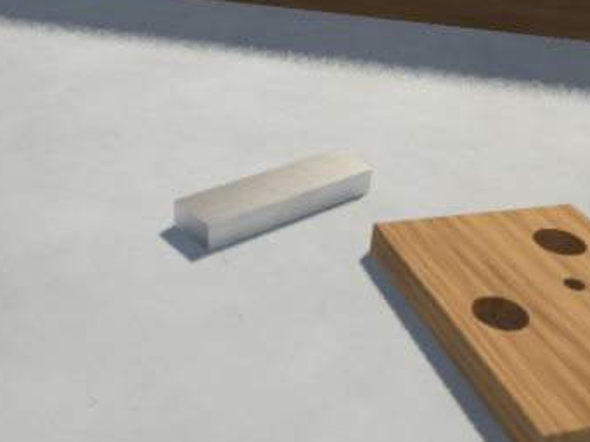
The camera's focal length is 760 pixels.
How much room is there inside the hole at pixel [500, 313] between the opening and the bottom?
0.8 centimetres
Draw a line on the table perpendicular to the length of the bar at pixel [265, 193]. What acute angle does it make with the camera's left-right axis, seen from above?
46 degrees
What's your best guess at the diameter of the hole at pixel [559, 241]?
1.9 centimetres
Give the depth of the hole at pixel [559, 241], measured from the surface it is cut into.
0.8 centimetres
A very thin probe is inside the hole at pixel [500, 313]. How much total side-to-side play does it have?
1.8 centimetres
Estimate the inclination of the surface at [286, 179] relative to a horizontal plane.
0 degrees
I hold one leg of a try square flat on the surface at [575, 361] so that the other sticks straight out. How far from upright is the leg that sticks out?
0 degrees
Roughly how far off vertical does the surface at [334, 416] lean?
90 degrees
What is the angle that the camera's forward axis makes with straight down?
60 degrees
